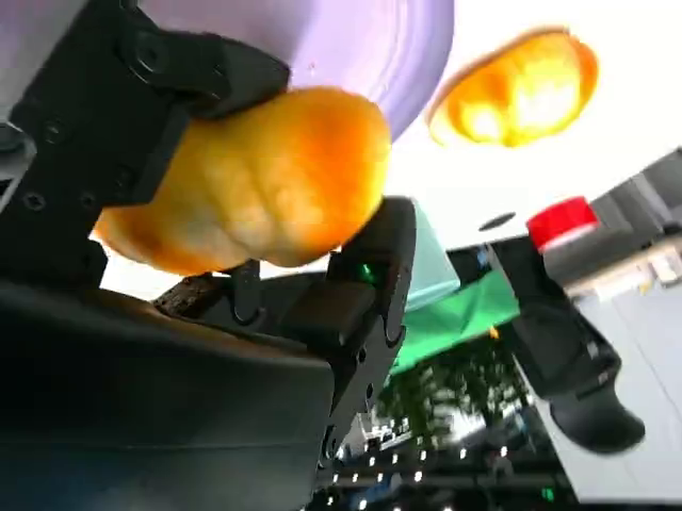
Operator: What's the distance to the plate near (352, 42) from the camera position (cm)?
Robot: approx. 20 cm
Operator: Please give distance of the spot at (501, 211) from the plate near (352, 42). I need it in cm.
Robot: approx. 40 cm
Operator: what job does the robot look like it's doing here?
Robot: It seems to be moving bread rolls to or from a purple plate.
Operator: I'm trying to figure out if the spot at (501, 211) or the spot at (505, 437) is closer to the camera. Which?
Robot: the spot at (501, 211)
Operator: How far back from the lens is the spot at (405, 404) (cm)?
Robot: approx. 434 cm
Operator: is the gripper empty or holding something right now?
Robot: holding something
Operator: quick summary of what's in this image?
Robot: A black gripper holds a golden-brown bread-like item near a light purple plate, with a similar item on the white surface and other equipment in the background.
